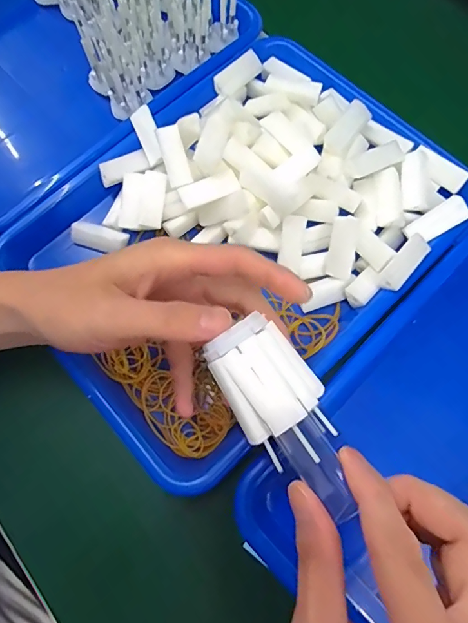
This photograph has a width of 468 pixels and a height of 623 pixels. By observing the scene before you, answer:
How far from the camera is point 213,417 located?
0.315m

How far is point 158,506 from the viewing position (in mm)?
539

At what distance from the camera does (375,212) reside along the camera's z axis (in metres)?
0.340

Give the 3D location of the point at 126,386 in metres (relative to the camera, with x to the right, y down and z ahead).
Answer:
(-0.079, 0.053, 0.319)

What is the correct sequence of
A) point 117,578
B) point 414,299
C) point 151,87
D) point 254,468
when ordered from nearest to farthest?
point 254,468 < point 414,299 < point 151,87 < point 117,578

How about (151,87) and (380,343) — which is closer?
(380,343)

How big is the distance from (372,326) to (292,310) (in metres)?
0.060

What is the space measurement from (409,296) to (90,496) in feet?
1.428

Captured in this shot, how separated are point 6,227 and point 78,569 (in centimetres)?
38.3

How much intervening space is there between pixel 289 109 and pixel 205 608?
50.4 cm

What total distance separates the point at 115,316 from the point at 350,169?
0.232m

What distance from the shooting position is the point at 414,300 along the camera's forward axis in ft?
1.042

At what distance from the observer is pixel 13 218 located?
1.102 ft

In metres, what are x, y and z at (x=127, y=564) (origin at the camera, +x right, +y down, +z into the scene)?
(-0.120, 0.279, 0.500)

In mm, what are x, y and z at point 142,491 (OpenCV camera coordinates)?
(-113, 218, 546)

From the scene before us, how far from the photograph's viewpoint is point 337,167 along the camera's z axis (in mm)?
344

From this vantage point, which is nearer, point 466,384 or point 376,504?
point 376,504

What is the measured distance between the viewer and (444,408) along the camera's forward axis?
33.7 cm

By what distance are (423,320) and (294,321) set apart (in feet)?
0.339

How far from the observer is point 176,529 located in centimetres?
52.7

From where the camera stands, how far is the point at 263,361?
21.1 cm

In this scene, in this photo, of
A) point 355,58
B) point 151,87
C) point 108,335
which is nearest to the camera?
point 108,335

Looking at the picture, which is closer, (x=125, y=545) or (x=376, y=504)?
(x=376, y=504)
